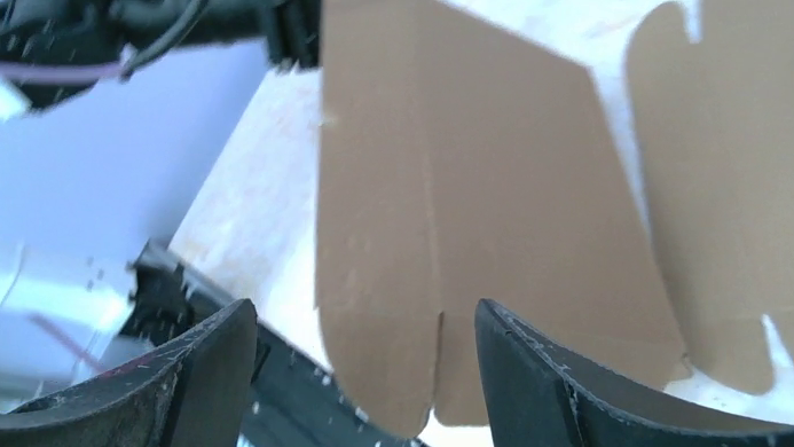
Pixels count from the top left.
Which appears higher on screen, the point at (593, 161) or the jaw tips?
The point at (593, 161) is higher in the camera image.
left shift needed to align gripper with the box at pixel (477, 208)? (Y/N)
N.
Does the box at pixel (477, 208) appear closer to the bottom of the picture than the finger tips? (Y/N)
N.
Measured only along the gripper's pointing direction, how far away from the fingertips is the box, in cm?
That'd be 10.4 cm.
